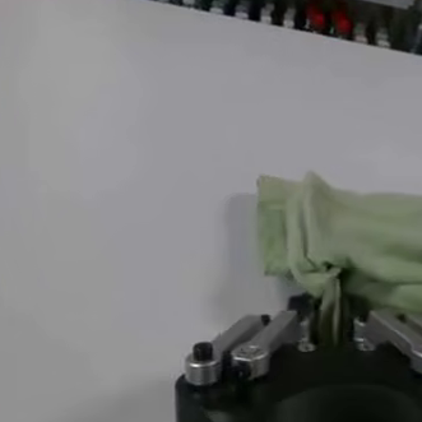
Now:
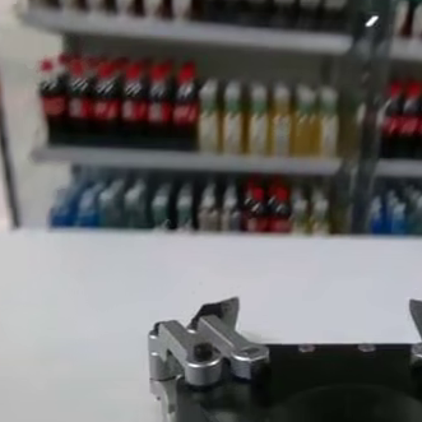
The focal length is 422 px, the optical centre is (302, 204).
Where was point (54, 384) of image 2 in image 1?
[98, 109]
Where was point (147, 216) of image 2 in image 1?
hidden
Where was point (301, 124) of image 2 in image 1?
out of view
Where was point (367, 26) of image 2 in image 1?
out of view
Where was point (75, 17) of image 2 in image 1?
out of view
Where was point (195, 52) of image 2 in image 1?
out of view
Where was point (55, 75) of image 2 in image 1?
out of view
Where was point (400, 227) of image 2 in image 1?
out of view
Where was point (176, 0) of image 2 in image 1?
out of view
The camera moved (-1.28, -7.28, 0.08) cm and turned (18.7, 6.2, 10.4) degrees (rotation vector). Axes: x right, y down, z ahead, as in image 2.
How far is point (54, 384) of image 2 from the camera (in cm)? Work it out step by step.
Match in image 1: (98, 109)
Lens distortion: small
With the camera's turn undone = (98, 109) rotated by (-18.7, -6.2, -10.4) degrees = (38, 291)
Disparity in y = 291 − 384 = -93 px
Pixels from centre = 291 − 204 = 87 px
Depth = (focal length × move down − pixels from centre × move ahead) ÷ disparity = (422 × (-7.28) − 87 × 0.08) ÷ (-93) = (-3072.16 − 6.96) ÷ (-93) = -3079.12 ÷ (-93) = 33.1 cm
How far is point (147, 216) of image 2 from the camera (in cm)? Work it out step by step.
Match in image 1: hidden, so can't triangulate
Depth ≈ 130.1 cm
